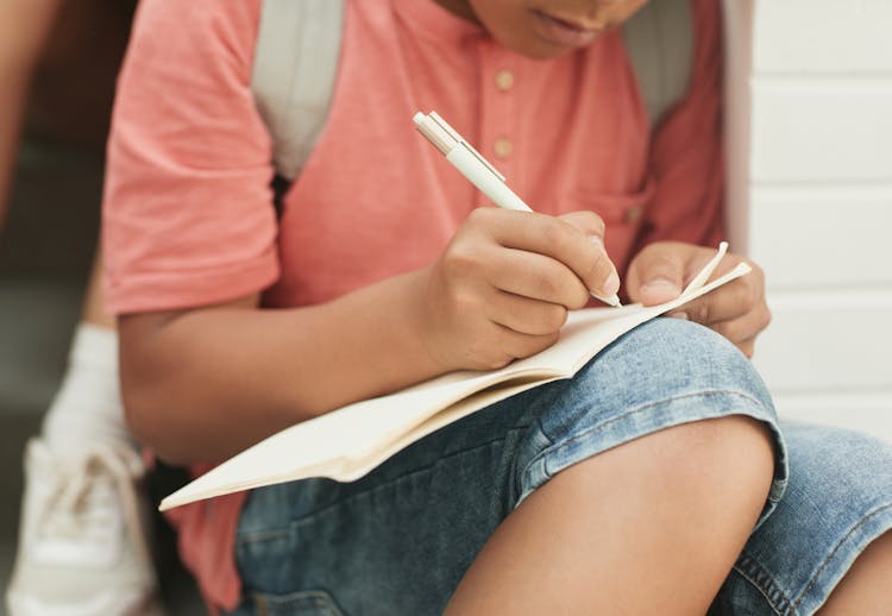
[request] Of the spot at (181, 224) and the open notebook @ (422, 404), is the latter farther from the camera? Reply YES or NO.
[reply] NO
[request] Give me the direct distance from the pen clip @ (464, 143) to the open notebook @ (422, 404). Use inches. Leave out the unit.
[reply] 5.5
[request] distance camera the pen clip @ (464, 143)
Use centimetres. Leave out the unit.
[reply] 83.9
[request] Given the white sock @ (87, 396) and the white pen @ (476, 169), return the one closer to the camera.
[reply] white pen
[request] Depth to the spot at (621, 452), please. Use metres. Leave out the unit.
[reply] 0.791
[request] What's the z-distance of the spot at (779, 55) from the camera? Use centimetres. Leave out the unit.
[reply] 104.0
